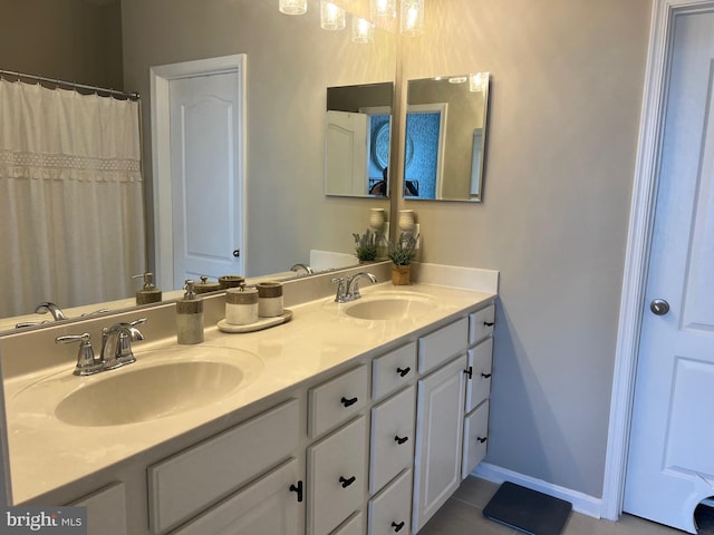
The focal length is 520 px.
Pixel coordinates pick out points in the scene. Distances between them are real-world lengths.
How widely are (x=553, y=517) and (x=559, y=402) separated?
473mm

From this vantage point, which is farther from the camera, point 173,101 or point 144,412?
point 173,101

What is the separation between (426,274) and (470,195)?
1.45ft

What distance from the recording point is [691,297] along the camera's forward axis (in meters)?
2.04

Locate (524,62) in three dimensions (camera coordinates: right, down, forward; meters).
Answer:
(0.71, -0.87, 2.21)

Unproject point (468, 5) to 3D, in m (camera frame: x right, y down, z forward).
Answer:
(0.49, -1.17, 2.32)

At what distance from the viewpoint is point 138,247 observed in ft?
5.14

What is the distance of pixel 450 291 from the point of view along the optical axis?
7.88 feet

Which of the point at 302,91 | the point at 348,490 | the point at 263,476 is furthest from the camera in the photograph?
the point at 302,91

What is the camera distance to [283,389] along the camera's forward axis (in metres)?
1.20

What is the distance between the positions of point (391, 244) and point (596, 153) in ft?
3.26

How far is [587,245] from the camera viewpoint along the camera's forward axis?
7.09 ft

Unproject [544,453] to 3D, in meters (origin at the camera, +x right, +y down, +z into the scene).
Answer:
(0.85, 0.84, 2.35)

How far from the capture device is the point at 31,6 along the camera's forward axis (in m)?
1.27

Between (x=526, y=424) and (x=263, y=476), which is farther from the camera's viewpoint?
(x=526, y=424)

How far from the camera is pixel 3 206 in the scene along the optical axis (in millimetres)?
1236

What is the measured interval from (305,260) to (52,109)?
1079 mm

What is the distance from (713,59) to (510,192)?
33.7 inches

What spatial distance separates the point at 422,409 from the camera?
6.04ft

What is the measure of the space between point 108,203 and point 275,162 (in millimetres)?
684

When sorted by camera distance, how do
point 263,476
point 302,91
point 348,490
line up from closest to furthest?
point 263,476, point 348,490, point 302,91

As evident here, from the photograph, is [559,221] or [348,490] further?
[559,221]

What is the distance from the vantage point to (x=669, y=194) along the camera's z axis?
6.66 feet
